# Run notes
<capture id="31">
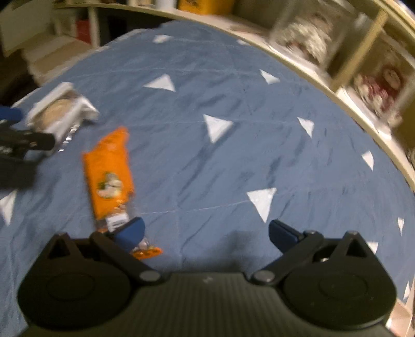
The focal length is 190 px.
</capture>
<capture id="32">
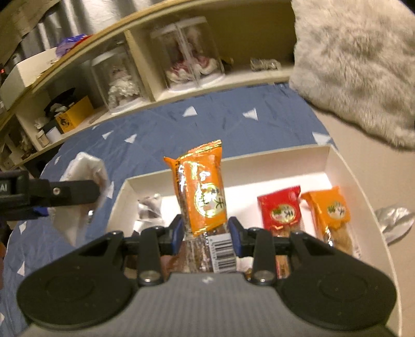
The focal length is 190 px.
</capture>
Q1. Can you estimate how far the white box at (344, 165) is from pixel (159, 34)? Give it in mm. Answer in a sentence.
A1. The distance is about 555mm.

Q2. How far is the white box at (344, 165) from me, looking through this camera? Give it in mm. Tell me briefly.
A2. Looks like 201mm.

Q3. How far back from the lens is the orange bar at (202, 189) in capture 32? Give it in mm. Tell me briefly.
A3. 137mm, roughly.

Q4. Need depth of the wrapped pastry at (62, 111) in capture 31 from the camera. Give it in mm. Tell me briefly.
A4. Looks like 164mm.

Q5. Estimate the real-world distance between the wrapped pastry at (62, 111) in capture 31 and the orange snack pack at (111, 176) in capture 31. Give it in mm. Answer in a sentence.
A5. My estimate is 106mm.

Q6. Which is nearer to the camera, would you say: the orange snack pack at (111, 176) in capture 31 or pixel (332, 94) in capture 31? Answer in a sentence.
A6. Pretty sure it's the orange snack pack at (111, 176) in capture 31.

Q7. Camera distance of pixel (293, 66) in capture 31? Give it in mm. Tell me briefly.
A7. Approximately 357mm.

